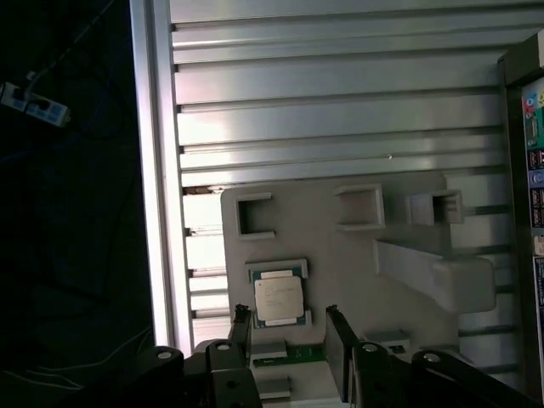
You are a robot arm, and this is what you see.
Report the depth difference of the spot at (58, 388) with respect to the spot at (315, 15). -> 83.7 cm.
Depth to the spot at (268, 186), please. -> 32.1 cm.
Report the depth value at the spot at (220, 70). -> 32.6 cm.
